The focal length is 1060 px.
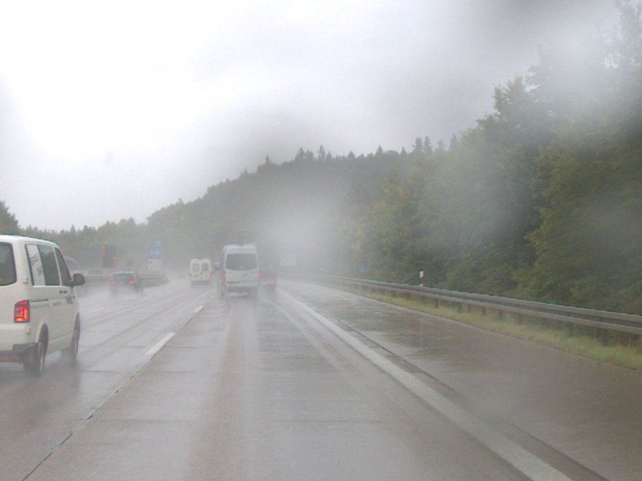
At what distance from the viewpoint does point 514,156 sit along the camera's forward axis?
41.5 meters

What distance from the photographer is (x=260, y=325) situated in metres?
70.1

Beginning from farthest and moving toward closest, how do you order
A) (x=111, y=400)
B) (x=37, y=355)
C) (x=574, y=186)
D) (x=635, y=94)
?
1. (x=574, y=186)
2. (x=635, y=94)
3. (x=37, y=355)
4. (x=111, y=400)

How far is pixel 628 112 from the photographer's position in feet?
93.5

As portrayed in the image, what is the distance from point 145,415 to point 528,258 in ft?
118

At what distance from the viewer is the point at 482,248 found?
4867cm

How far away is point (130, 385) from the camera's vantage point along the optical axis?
1300cm

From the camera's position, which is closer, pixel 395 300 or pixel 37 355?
pixel 37 355

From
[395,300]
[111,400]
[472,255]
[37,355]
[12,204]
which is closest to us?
[111,400]

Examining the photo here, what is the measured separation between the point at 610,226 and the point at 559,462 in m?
23.2

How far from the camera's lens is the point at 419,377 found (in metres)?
14.7

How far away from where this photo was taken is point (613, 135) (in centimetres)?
2920

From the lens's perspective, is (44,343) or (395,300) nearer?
(44,343)

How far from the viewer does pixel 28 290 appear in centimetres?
1286

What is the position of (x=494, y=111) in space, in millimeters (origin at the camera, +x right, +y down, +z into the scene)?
(7473, -5291, 46333)

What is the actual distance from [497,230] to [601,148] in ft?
45.7

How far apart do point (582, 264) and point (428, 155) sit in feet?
109

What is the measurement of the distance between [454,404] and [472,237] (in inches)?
1627

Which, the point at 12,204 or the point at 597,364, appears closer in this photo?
the point at 12,204

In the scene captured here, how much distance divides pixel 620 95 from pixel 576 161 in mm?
5518

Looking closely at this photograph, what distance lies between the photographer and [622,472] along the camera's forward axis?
795cm

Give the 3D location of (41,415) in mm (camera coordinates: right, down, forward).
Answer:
(-3391, 2033, 12622)

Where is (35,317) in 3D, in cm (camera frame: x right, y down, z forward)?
(-350, 90, 1275)
